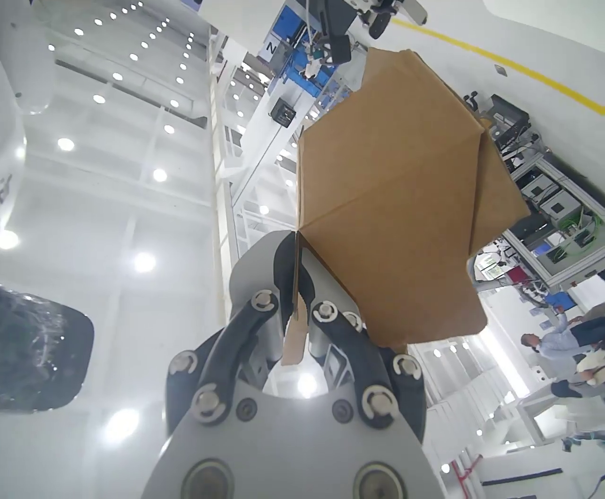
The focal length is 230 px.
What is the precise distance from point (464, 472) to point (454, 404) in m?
2.626

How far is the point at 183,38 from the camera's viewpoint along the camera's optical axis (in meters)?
11.587

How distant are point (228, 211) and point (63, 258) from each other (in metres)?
4.804

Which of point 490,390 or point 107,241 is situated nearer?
point 107,241

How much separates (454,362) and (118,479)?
33.965 feet

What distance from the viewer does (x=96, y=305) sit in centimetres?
519.1

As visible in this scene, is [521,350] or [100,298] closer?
[100,298]

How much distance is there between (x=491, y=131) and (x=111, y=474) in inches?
231.38

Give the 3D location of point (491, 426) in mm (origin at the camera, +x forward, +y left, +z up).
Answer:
(7540, -7262, -6446)

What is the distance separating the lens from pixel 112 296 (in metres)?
5.499

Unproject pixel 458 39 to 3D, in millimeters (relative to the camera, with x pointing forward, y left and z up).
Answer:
(1909, -1538, 1995)

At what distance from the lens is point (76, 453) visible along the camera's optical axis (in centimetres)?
235.2

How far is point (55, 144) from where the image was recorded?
21.178 feet

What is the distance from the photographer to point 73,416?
273.2cm

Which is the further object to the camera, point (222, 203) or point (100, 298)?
point (222, 203)

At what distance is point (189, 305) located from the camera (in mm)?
6591

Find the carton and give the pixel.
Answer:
(393,213)

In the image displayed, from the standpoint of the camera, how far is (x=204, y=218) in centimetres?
863.5
